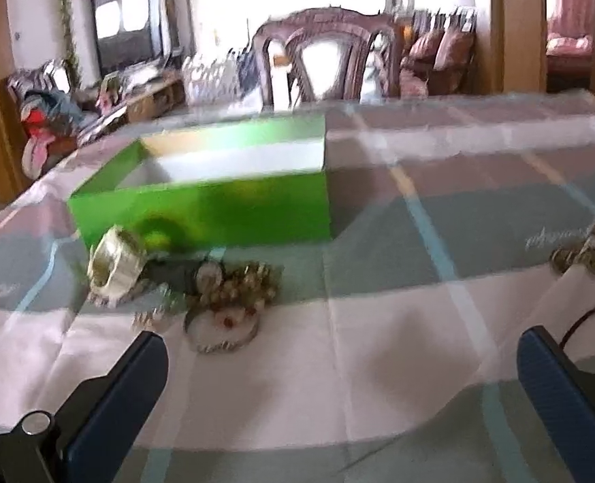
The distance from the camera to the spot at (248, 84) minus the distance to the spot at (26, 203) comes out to four hundred forty-eight centimetres.
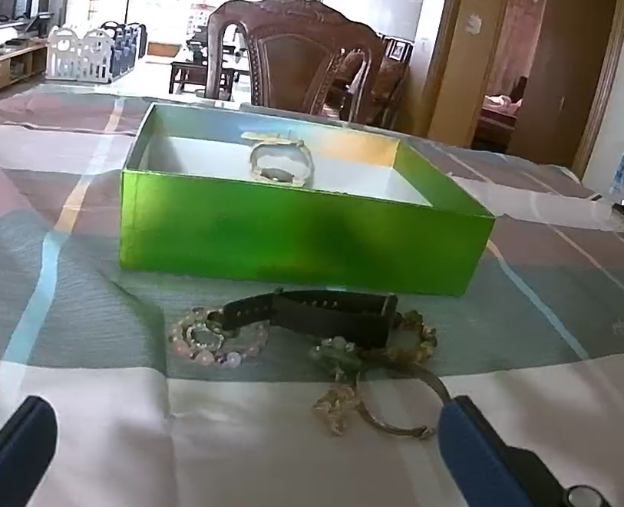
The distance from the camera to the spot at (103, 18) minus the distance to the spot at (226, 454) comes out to four hundred seventy-two centimetres.
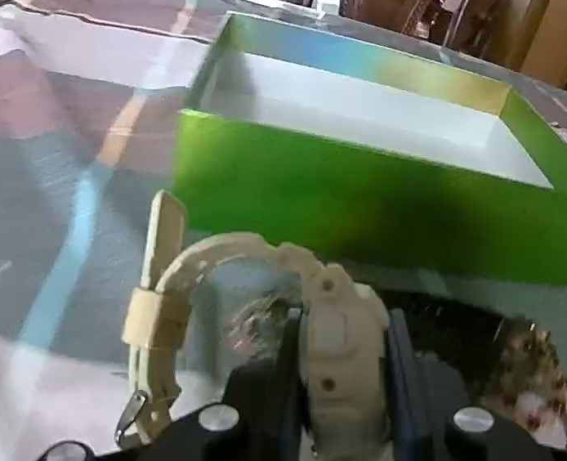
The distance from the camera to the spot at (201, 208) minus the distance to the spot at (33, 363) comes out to eight centimetres.
